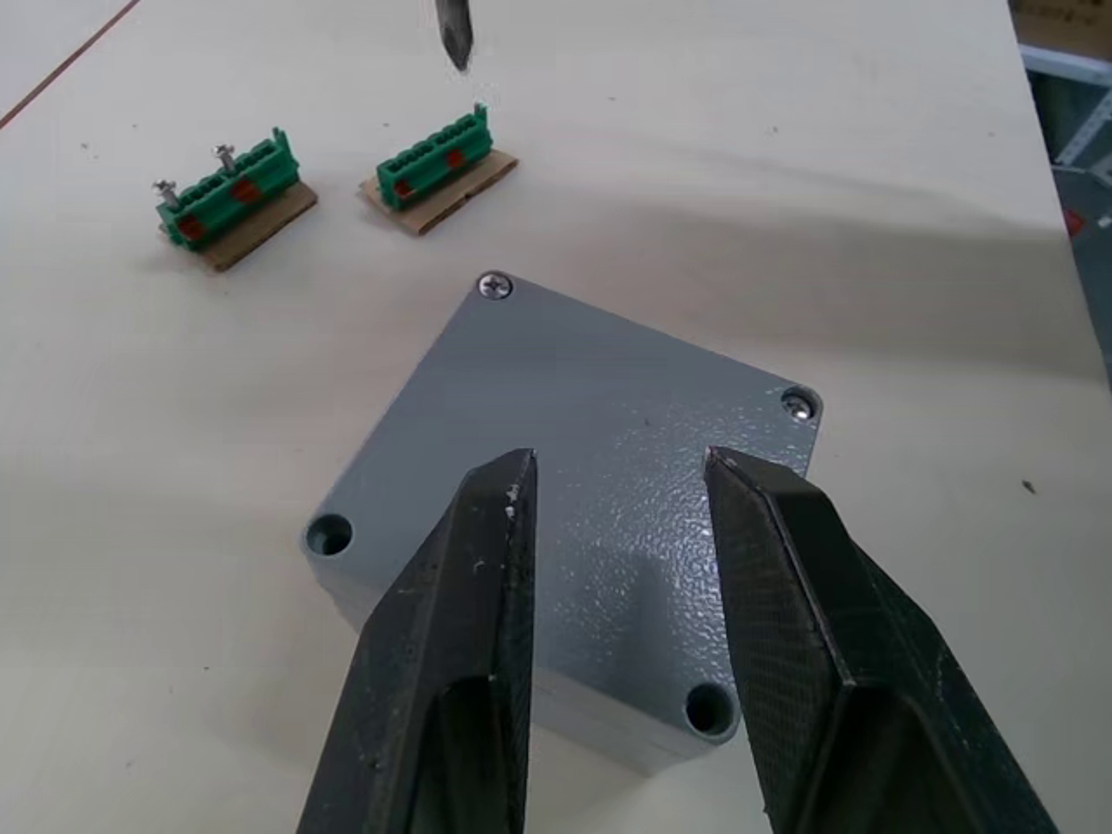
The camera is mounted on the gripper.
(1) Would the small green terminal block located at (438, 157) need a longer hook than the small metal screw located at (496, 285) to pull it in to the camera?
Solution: yes
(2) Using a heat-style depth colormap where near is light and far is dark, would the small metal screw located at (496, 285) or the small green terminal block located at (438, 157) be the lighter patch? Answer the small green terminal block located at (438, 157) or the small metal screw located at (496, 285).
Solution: the small metal screw
